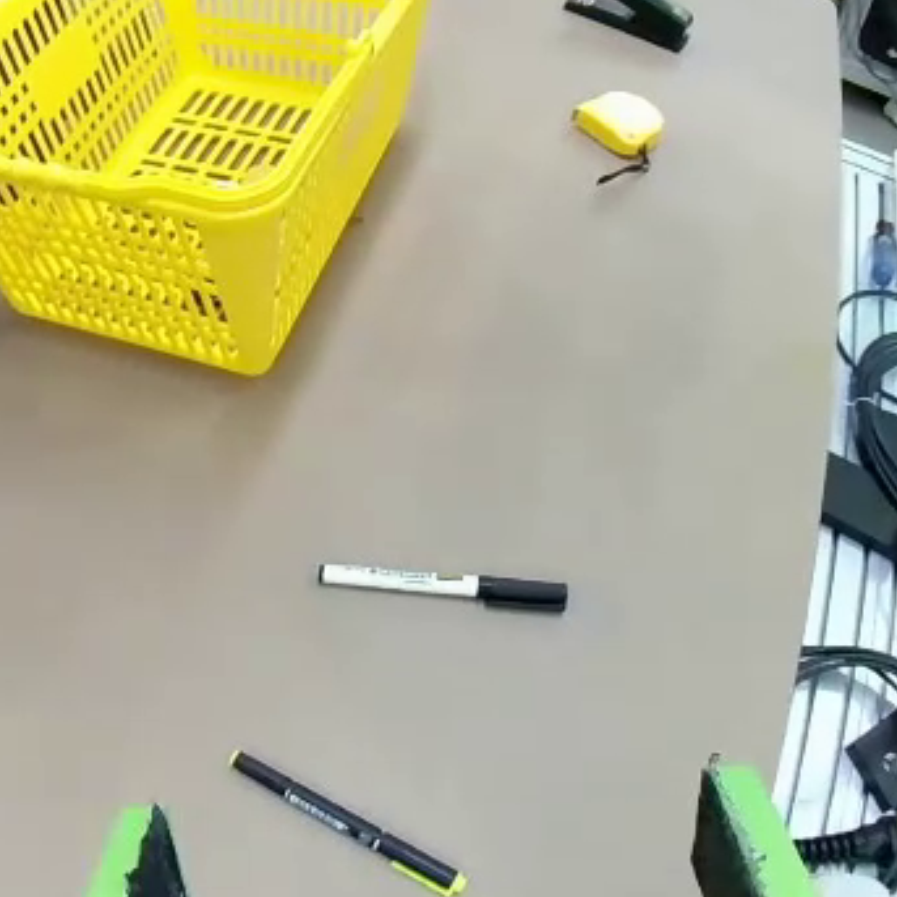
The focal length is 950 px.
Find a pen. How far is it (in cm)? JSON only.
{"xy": [411, 861], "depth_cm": 44.7}
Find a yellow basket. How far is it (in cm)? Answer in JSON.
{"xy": [150, 129], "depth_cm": 69.0}
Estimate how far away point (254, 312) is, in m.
0.50
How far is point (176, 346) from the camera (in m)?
0.57
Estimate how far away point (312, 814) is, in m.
0.46
